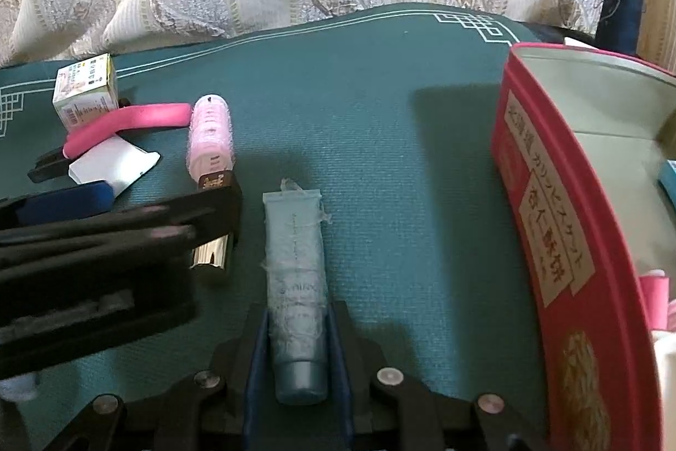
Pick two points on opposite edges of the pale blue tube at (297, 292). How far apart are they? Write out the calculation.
Physical span ~ 2.2 cm
Endpoints: (267, 292), (327, 292)
Apparent span = 327 - 267 = 60 px
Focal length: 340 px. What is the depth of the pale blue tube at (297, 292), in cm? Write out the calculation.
Depth = focal length * physical span / apparent span = 340 * 2.2 / 60 = 12.5 cm
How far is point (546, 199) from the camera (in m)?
0.10
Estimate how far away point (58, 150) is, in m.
0.26
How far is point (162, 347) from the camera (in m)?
0.14
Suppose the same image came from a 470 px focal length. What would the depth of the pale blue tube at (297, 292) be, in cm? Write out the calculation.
Depth = focal length * physical span / apparent span = 470 * 2.2 / 60 = 17.2 cm
